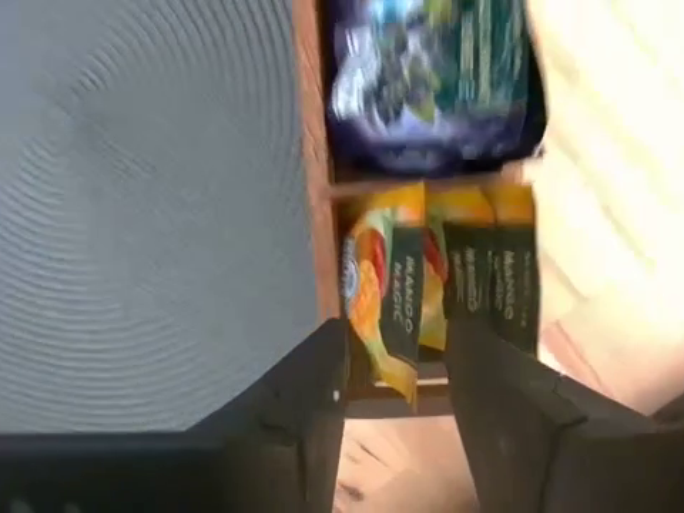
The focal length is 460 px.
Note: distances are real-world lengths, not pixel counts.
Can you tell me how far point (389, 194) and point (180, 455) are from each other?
0.420 feet

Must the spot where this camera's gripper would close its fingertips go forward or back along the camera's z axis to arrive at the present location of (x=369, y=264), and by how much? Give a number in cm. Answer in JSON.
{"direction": "forward", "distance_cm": 4.6}

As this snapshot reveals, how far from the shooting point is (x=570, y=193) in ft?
0.663

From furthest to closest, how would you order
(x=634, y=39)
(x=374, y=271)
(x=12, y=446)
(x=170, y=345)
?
1. (x=170, y=345)
2. (x=634, y=39)
3. (x=374, y=271)
4. (x=12, y=446)

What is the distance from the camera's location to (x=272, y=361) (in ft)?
0.753

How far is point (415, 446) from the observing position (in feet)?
0.745

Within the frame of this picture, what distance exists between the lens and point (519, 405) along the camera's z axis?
6.9 cm

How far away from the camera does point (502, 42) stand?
0.125m

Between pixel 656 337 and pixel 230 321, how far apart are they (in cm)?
20.1

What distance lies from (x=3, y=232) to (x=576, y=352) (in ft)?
0.945

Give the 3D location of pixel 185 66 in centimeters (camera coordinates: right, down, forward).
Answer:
(-7.2, -8.8, 21.5)

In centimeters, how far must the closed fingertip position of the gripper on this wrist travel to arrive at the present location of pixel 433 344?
4.7

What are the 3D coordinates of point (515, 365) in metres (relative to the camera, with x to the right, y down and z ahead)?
(0.030, 0.019, 0.078)

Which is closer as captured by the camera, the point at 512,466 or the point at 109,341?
the point at 512,466

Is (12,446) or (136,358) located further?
(136,358)

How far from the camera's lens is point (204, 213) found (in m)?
0.223

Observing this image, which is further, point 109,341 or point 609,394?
point 109,341

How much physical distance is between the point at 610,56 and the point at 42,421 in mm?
332

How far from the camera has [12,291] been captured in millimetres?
242

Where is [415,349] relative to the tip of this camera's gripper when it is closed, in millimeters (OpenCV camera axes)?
(8, 9, 30)

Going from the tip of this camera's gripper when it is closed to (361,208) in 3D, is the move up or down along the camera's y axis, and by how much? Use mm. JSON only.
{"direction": "up", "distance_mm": 36}

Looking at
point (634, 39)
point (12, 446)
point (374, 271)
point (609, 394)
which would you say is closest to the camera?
point (12, 446)

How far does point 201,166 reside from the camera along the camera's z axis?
220mm

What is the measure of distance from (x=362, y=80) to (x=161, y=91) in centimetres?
11.4

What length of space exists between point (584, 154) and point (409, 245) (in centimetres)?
11.3

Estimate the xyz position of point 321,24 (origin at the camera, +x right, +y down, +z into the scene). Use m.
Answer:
(-0.007, -0.081, 0.162)

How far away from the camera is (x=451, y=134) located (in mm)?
138
